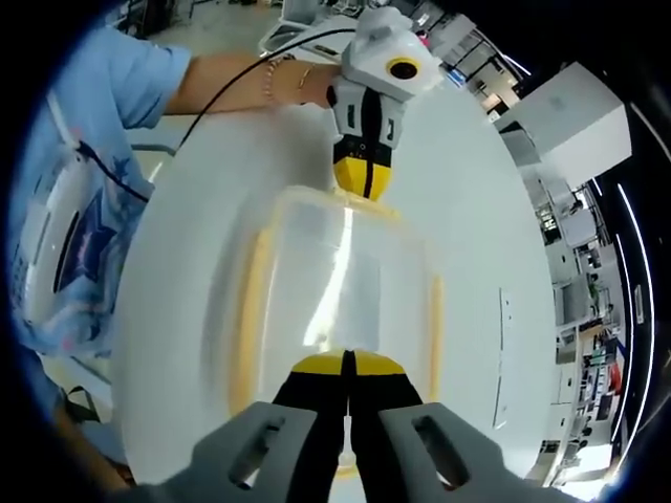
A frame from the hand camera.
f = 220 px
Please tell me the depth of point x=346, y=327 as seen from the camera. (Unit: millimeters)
210
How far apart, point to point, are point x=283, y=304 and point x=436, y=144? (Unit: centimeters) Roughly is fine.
46
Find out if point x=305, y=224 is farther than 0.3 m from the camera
No
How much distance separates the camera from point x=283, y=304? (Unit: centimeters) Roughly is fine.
19
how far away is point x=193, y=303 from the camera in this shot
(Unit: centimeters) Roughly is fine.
15
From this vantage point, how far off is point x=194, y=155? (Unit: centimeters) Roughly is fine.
19
